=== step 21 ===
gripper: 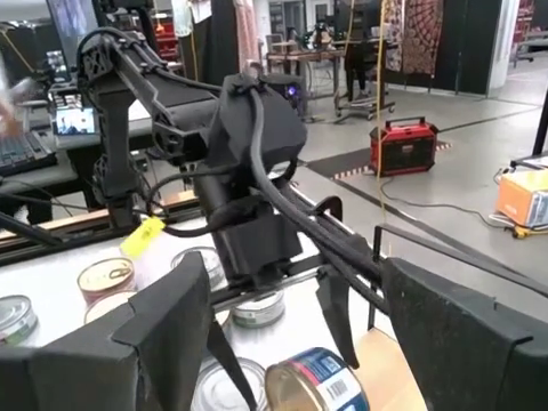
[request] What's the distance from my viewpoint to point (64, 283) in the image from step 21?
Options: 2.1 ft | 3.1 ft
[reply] 2.1 ft
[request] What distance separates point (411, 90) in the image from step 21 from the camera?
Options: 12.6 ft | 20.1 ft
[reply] 20.1 ft
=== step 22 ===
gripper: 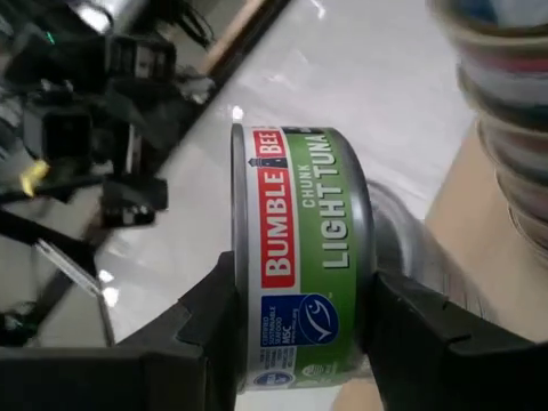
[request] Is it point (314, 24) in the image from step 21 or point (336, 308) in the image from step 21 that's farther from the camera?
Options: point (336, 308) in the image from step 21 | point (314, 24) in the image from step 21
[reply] point (314, 24) in the image from step 21
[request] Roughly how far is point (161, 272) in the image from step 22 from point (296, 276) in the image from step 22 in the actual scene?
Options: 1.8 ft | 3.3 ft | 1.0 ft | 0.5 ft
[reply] 1.8 ft
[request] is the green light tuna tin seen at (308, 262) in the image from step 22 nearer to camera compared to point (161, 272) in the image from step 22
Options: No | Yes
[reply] Yes
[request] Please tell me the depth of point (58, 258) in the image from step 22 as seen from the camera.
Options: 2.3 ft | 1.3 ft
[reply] 2.3 ft
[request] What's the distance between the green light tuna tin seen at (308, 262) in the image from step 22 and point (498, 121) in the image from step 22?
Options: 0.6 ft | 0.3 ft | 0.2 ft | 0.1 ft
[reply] 0.3 ft
